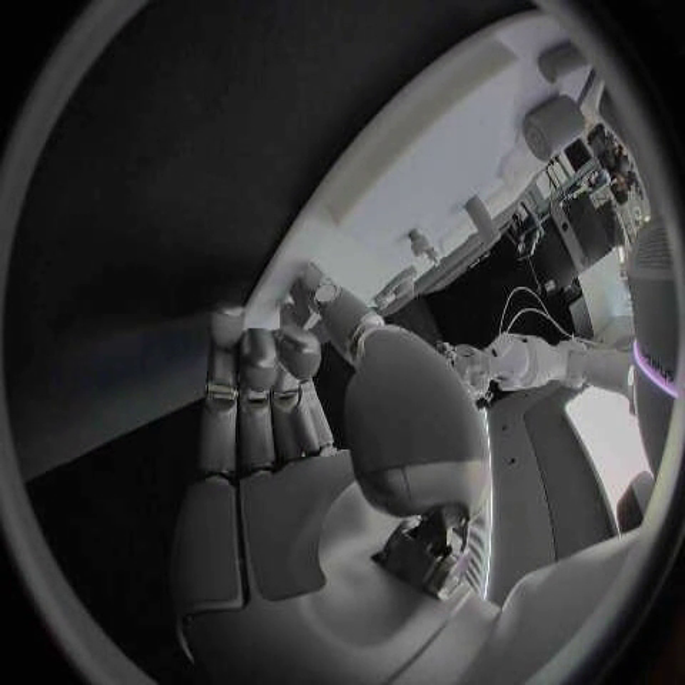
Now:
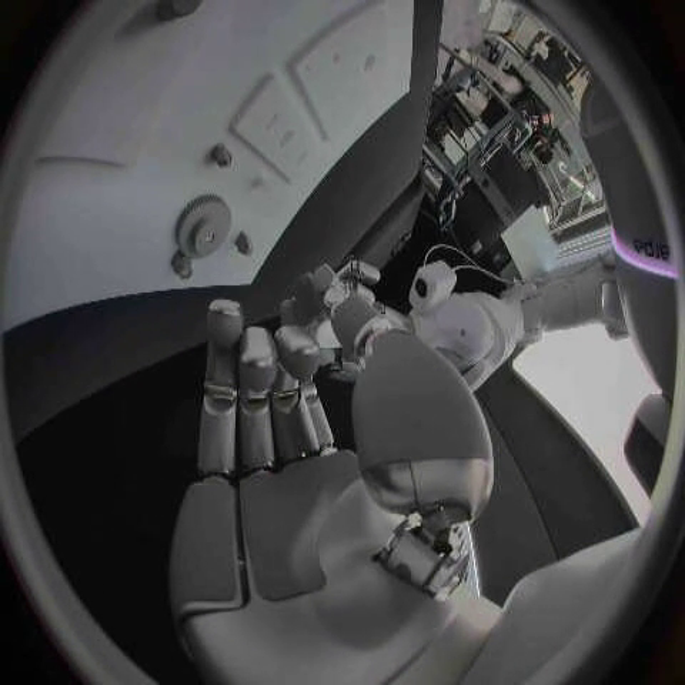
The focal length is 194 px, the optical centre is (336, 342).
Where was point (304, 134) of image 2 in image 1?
[460, 241]
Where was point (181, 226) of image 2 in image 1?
[393, 293]
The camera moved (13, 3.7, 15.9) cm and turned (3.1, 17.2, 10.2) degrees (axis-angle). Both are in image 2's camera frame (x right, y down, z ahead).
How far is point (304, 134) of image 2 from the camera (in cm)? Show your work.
Same point in image 1: (460, 241)
Lens distortion: too large to triangulate
Estimated depth ≈ 16.5 cm
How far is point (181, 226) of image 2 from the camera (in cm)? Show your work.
Same point in image 1: (393, 293)
Lens distortion: too large to triangulate
Estimated depth ≈ 13.0 cm
